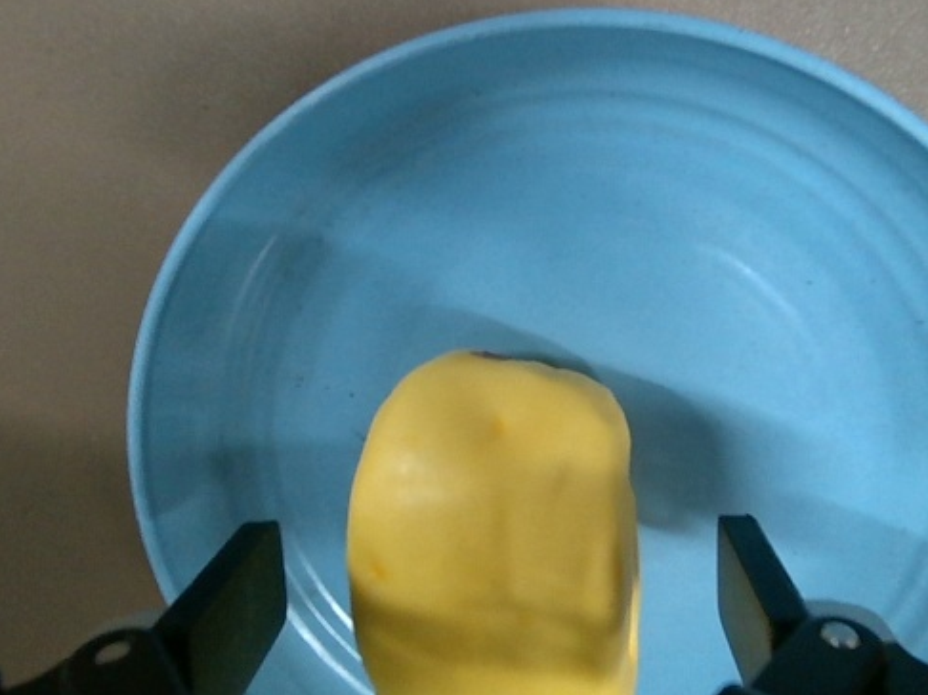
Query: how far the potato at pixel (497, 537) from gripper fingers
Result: 3.6cm, roughly.
